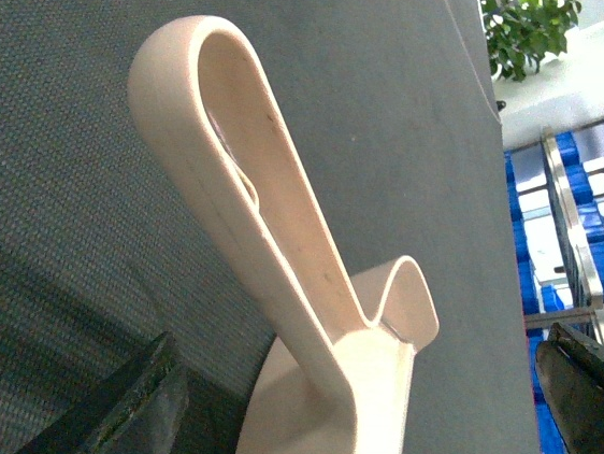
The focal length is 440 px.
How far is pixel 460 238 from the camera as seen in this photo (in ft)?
1.970

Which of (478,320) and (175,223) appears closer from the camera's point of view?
(175,223)

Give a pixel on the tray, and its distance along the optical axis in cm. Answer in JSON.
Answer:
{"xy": [295, 291], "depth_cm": 10.3}

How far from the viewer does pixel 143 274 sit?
167mm

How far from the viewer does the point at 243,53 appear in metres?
0.090

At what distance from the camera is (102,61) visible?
173 mm

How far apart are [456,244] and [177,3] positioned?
0.468m

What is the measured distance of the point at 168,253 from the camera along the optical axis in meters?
0.178

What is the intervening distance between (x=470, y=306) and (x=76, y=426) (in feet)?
1.851

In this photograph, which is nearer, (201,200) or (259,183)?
(201,200)

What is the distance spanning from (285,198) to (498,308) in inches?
27.08

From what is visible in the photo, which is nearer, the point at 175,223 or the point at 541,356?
the point at 541,356

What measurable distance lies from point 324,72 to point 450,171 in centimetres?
36.1

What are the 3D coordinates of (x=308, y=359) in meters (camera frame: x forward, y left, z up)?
(0.124, -0.002, -0.038)

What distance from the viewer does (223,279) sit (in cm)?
20.1

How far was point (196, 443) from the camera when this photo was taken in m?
0.170

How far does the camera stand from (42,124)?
14.8 centimetres

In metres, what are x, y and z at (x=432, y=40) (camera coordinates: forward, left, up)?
(0.735, -0.225, 0.322)
